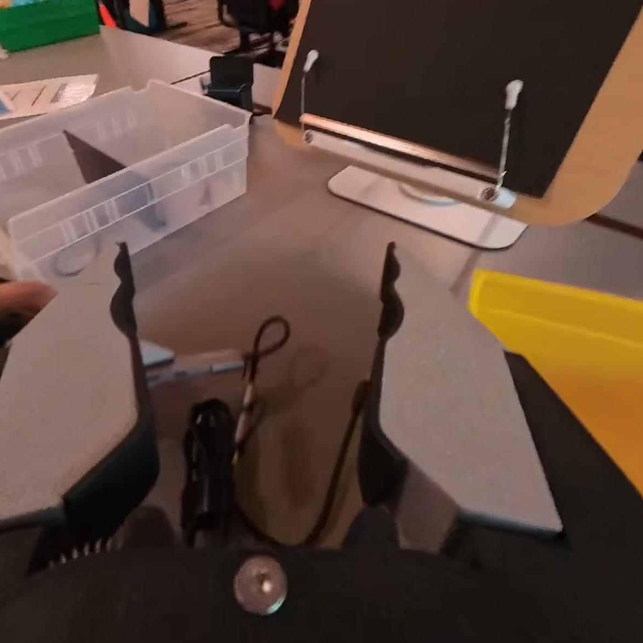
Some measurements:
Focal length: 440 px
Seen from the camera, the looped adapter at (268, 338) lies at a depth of 38.5 cm.
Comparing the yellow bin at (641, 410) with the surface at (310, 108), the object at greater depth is the surface at (310, 108).
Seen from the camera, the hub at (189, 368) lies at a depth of 35.1 cm.
